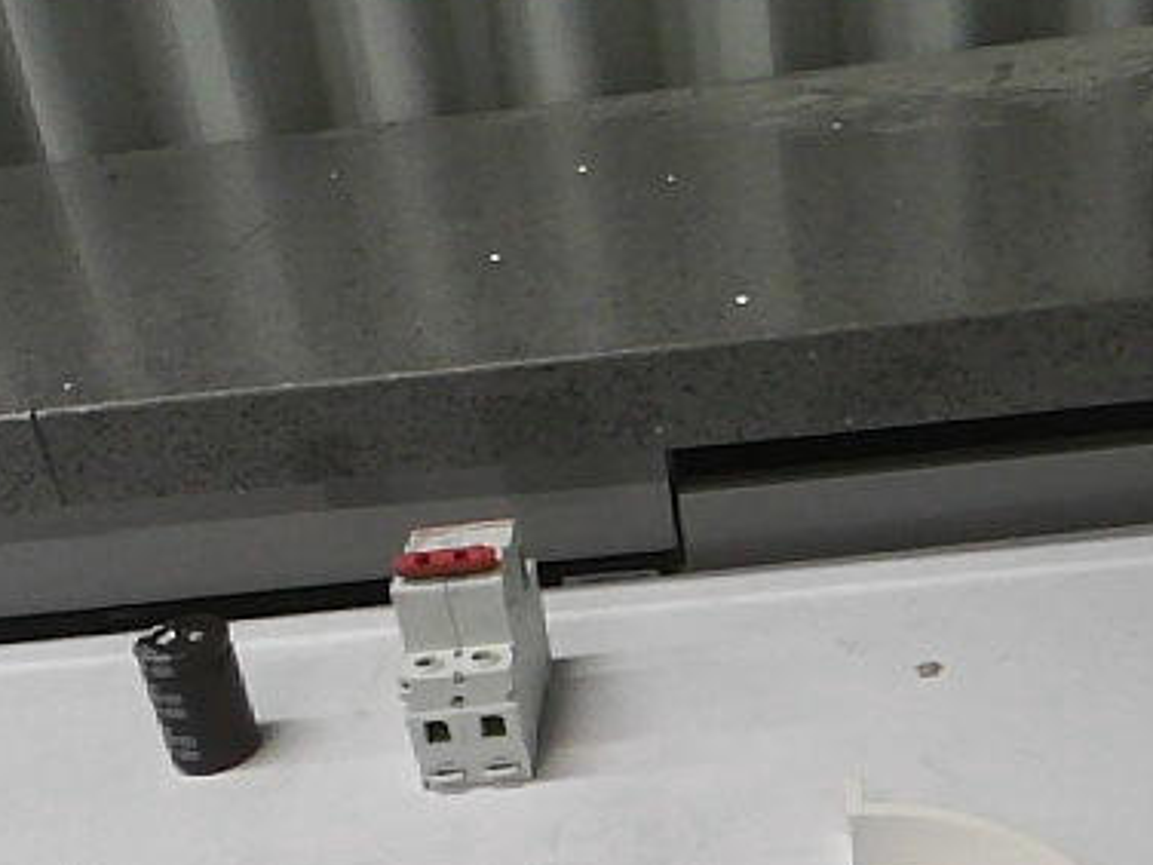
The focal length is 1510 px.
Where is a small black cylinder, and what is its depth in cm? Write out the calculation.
Position in the image: (185, 657)
Edges: (173, 620), (224, 767)
Size in the image = sqrt((224 - 173)**2 + (767 - 620)**2) = 156 px
Actual size ~ 5.2 cm
Depth = focal length * actual size / size in the image = 1510 * 5.2 / 156 = 50.3 cm
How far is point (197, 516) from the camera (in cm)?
57.6
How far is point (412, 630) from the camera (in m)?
0.471
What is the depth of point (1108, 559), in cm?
56.8
